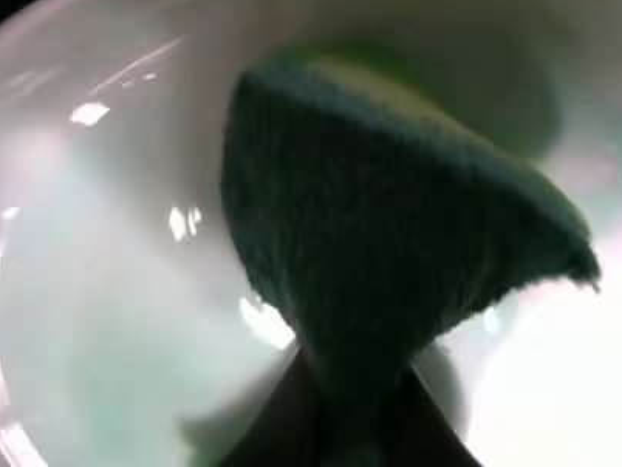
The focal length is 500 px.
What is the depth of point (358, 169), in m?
0.09
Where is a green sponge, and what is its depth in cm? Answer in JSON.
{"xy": [395, 221], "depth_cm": 8.5}
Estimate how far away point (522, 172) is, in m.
0.10
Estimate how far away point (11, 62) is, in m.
0.09
